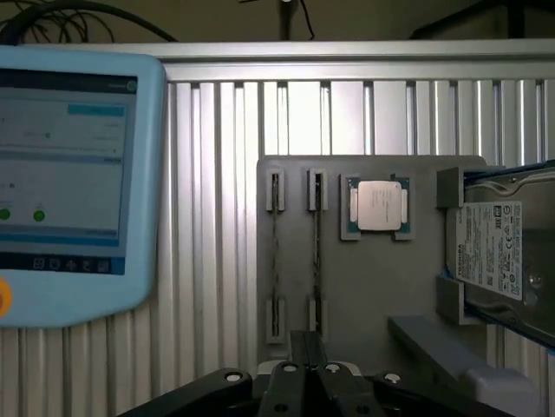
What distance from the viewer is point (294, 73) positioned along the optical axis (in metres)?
0.315

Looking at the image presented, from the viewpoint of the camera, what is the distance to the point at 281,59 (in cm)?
31.9

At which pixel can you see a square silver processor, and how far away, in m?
[380,206], 0.292 m

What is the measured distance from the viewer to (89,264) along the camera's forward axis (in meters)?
0.276

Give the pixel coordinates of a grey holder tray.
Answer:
(372,295)

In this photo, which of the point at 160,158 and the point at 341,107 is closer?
the point at 160,158

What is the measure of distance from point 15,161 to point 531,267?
385 mm

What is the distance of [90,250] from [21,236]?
0.059m

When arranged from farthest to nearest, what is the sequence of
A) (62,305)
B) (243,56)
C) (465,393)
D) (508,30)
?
(508,30)
(243,56)
(62,305)
(465,393)

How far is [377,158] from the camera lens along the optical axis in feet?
1.009

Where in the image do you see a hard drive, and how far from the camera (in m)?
[498, 253], 0.229 m

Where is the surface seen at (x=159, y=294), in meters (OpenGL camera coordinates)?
(-0.108, -0.075, -0.312)

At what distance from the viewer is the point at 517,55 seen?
0.315 meters

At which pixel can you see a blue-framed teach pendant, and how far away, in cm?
(69,182), 28.1 cm

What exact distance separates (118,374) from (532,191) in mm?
355

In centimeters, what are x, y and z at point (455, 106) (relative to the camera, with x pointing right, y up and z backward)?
(16.9, 10.0, -31.9)

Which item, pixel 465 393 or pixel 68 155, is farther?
pixel 68 155

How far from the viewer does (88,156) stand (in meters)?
0.282

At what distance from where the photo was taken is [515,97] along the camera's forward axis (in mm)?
318

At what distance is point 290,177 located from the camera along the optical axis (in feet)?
1.006

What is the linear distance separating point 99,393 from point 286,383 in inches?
11.51
